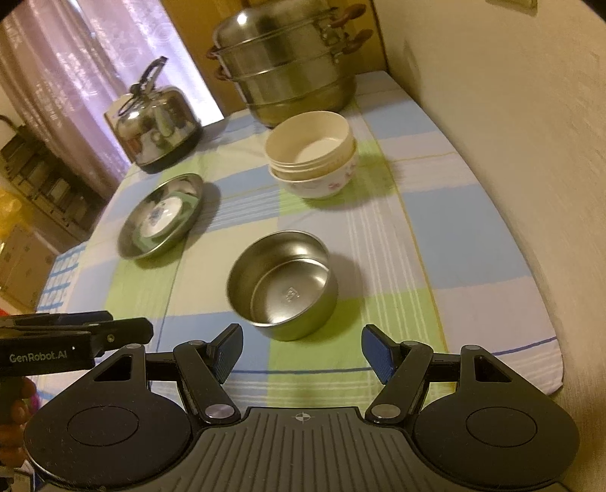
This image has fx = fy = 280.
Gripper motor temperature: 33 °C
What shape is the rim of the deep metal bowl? Round
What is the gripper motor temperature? 33 °C
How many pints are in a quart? Two pints
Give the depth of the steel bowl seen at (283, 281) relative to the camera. around 327 mm
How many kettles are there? There is one kettle.
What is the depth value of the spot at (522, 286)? around 223 mm
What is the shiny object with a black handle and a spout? A kettle
